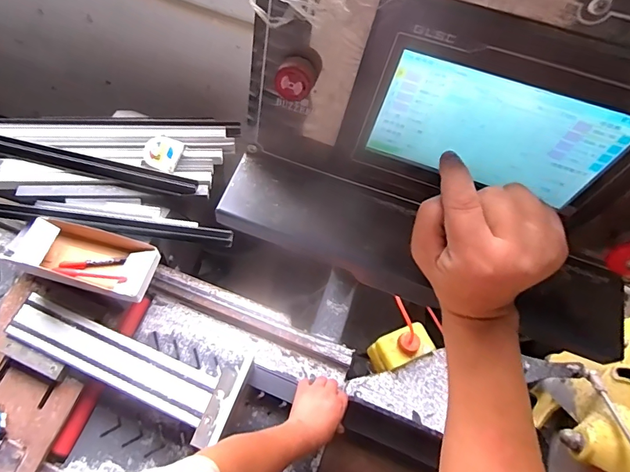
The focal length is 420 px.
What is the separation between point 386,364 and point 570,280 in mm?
467

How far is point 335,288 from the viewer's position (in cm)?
87.3

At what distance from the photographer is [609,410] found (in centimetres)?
51.0

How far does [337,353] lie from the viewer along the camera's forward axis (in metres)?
0.783

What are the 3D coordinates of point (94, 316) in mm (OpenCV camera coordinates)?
(-397, 145, 710)

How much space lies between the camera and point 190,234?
0.753 metres

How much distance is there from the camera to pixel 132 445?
698 millimetres

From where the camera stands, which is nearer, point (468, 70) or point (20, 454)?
point (468, 70)

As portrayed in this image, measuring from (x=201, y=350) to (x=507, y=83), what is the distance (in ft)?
2.248

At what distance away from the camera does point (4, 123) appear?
76.7cm

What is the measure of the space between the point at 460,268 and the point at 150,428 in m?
0.658

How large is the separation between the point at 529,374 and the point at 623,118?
1.565 feet

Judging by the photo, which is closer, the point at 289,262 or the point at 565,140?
the point at 565,140

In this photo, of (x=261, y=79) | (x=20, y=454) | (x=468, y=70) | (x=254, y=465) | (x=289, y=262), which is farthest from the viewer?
(x=289, y=262)

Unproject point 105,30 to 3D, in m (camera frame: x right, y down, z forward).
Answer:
(-0.505, -0.493, 0.946)

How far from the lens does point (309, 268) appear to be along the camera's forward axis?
4.305 ft

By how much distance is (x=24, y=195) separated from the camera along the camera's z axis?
0.724m

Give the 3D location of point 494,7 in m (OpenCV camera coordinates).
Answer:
(0.098, -0.127, 0.243)

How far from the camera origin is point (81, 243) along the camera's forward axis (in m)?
0.703

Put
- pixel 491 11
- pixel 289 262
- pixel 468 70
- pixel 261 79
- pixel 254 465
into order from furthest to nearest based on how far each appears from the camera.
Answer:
pixel 289 262 > pixel 254 465 > pixel 261 79 > pixel 468 70 > pixel 491 11

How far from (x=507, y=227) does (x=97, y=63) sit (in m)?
1.102

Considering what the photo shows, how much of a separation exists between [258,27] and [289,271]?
1.080 m

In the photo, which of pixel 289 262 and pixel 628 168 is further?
pixel 289 262
